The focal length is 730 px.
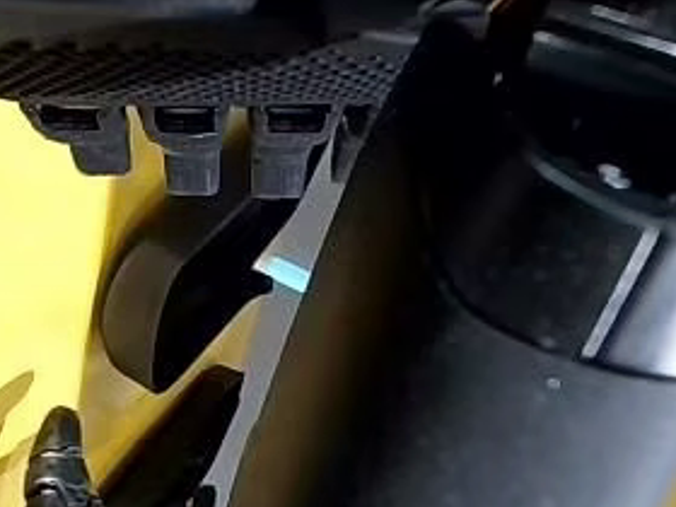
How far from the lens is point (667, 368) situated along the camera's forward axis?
7.2 centimetres

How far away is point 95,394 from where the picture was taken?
48.9 cm

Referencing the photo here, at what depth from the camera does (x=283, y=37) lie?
2.97 inches

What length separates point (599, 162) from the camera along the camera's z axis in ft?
0.22

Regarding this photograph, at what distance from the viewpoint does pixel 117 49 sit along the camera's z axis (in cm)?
8.0

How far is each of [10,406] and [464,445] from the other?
386 mm

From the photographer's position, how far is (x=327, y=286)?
8.8 centimetres

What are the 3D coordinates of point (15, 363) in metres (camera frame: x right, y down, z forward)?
(-0.178, 0.061, 0.390)

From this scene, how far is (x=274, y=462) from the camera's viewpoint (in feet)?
0.33

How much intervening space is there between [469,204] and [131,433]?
1.827 ft

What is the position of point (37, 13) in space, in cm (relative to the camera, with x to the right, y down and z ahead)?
(-2.7, -2.1, 6.2)

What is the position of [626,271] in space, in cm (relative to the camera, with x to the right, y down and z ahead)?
(2.5, 0.2, 6.7)

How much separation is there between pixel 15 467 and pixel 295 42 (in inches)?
17.46

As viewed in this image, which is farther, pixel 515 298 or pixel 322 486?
pixel 322 486

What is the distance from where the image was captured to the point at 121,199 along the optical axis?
1.316 ft

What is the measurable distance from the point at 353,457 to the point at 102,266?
362 millimetres

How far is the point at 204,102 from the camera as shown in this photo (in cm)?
11.6

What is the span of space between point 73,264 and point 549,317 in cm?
36.2
